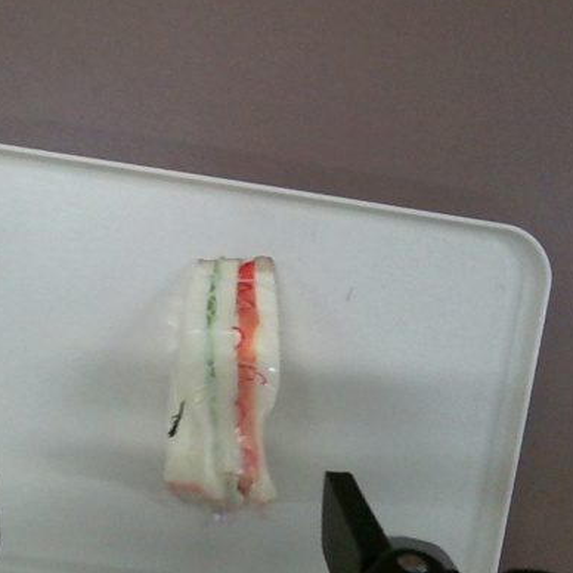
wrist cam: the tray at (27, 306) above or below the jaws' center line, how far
Up by 17 millimeters.

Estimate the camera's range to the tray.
344 millimeters.

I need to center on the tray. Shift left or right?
Left.

